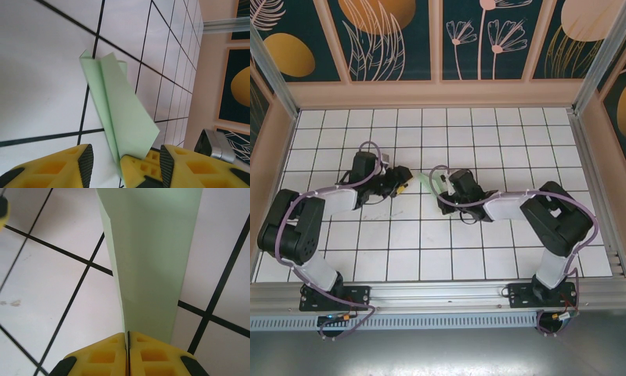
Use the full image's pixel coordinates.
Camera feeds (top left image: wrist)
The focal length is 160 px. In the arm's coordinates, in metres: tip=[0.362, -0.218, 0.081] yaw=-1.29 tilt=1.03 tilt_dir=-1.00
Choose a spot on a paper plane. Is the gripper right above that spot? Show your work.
Paper plane: at (120, 113)
Spot straight below the gripper: (55, 125)
Offset right in the picture ≈ 0.070 m
Offset up in the picture ≈ -0.007 m, after correcting for the viewing angle (in raw pixels, the point is above the landing spot)
Picture right, in the arm's axes = (cos(yaw), sin(yaw)) = (cos(-1.29), sin(-1.29)) = (0.277, -0.961)
Picture up, in the arm's axes = (-sin(yaw), cos(yaw)) = (0.961, 0.277)
Move = offset right × picture right + offset up × picture up = 0.070 × (0.277, -0.961) + (-0.007) × (0.961, 0.277) = (0.013, -0.069) m
Goal = tip + move = (0.362, -0.218) + (0.013, -0.069) = (0.375, -0.287) m
Length of the move = √(0.013² + (-0.069)²) = 0.070 m
Lined up (within 0.02 m)? 0.070 ≥ 0.02, so no
